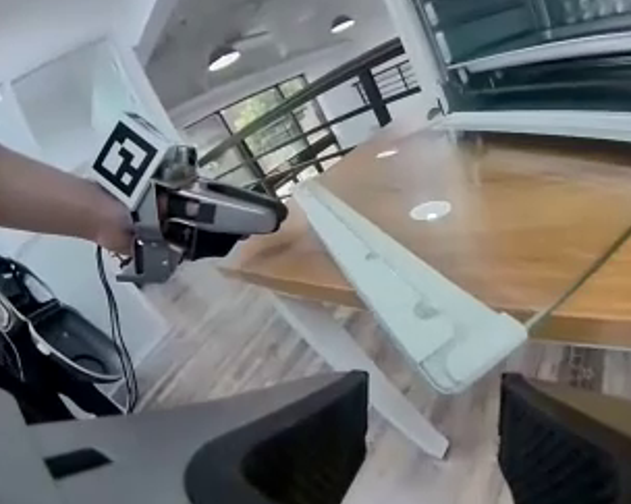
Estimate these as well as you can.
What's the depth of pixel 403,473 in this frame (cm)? Pixel 403,473 sits about 82.1 centimetres away.
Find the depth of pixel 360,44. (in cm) 568.9 centimetres or so.
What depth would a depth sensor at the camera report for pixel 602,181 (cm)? It's about 14.6 centimetres away.
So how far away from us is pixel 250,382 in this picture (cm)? It's about 163.6 centimetres away.
